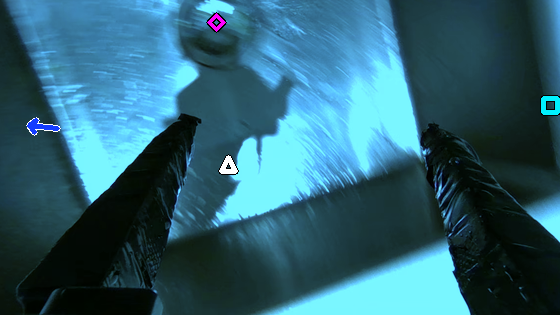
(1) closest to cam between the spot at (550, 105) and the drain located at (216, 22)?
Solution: The spot at (550, 105).
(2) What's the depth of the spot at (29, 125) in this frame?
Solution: 401 millimetres.
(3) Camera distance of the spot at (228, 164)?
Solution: 473 millimetres.
